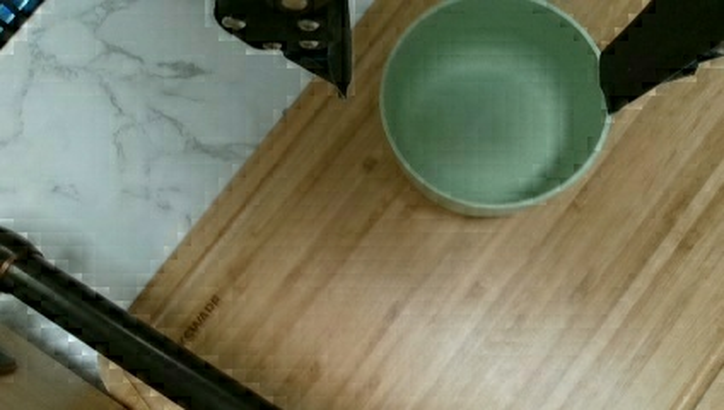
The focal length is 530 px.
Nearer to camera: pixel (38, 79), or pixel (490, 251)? pixel (490, 251)
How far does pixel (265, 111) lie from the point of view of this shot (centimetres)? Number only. 35.2
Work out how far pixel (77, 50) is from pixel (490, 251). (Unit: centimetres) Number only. 32.0
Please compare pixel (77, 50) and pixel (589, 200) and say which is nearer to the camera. pixel (589, 200)
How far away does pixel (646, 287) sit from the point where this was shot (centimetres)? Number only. 29.2
